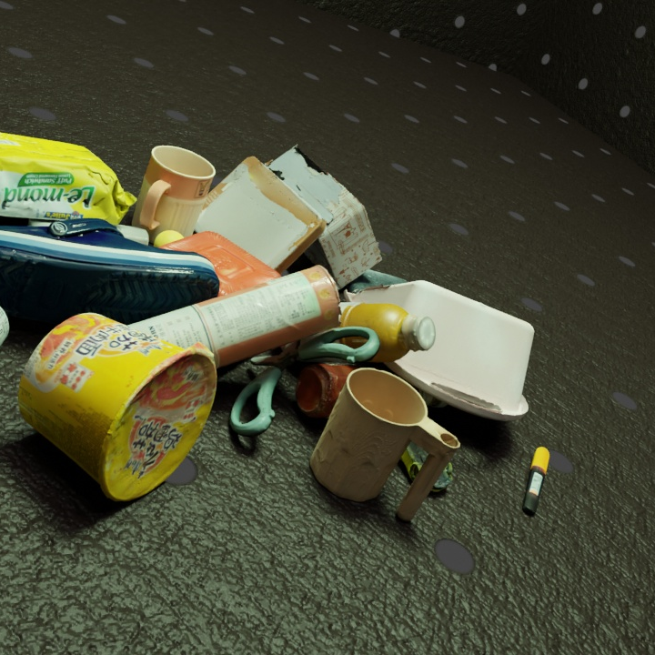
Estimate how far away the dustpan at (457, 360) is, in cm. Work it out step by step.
Edges: (349, 303), (526, 375)
True size parallel to the image plane ~ 23.8 cm
Apparent size = sqrt((526 - 349)**2 + (375 - 303)**2) = 191 px
Focal length ~ 830 px
Distance from the camera = focal length * true size / apparent size = 830 * 23.8 / 191 = 103.4 cm
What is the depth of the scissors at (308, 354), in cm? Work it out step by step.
Edges: (229, 426), (370, 328)
True size parallel to the image plane ~ 17.4 cm
Apparent size = sqrt((370 - 229)**2 + (426 - 328)**2) = 172 px
Distance from the camera = focal length * true size / apparent size = 830 * 17.4 / 172 = 84.0 cm
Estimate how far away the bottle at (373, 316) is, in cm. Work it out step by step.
Edges: (292, 344), (426, 350)
True size parallel to the image plane ~ 14.9 cm
Apparent size = sqrt((426 - 292)**2 + (350 - 344)**2) = 134 px
Distance from the camera = focal length * true size / apparent size = 830 * 14.9 / 134 = 92.3 cm
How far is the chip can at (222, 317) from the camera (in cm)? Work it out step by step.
Edges: (132, 331), (326, 270)
True size parallel to the image plane ~ 20.1 cm
Apparent size = sqrt((326 - 132)**2 + (331 - 270)**2) = 203 px
Distance from the camera = focal length * true size / apparent size = 830 * 20.1 / 203 = 82.2 cm
